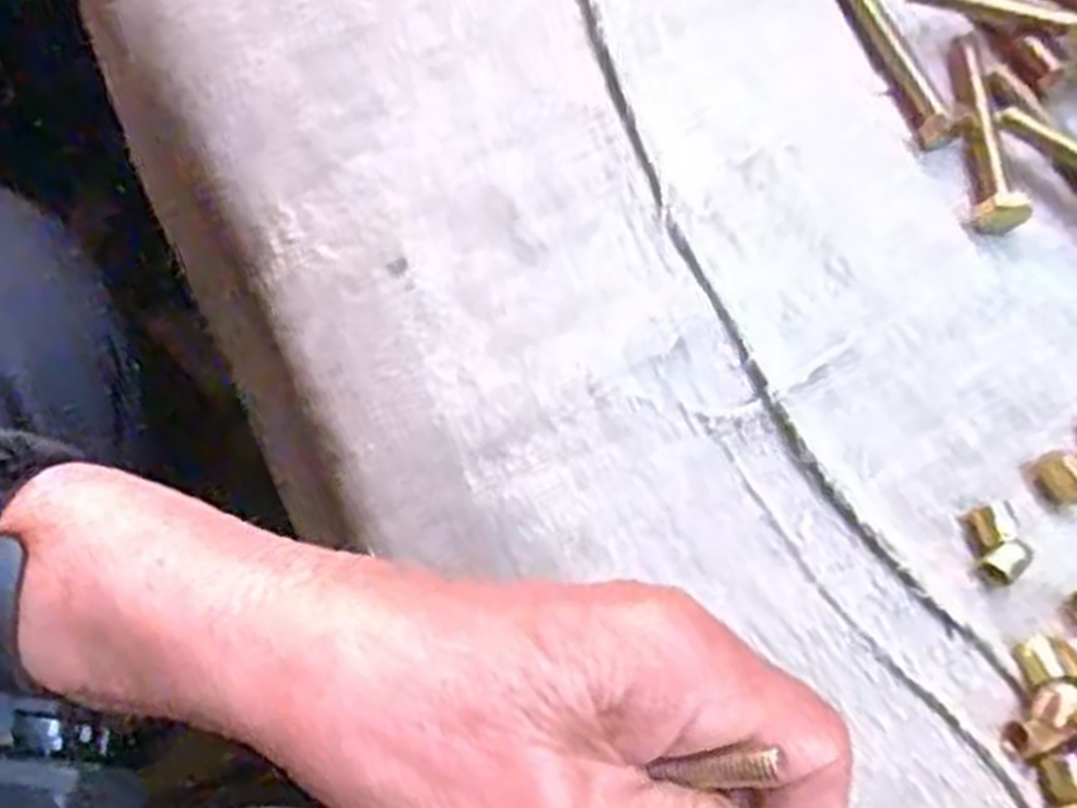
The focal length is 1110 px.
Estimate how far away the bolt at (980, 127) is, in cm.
32.4
